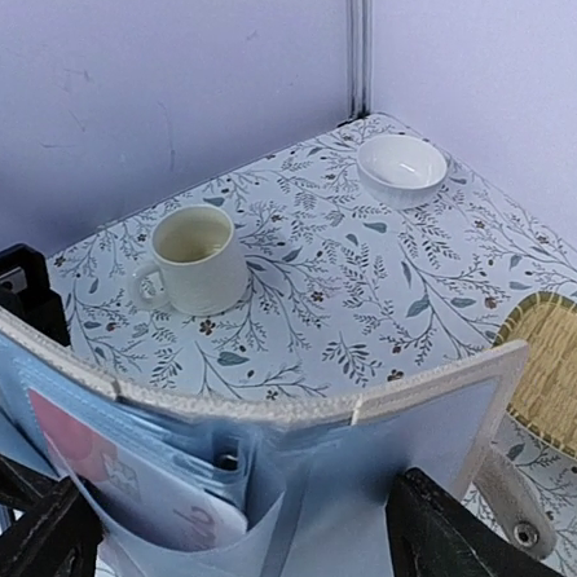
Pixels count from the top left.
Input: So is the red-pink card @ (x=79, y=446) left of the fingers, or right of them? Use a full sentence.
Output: The side of the gripper that the red-pink card @ (x=79, y=446) is on is the left.
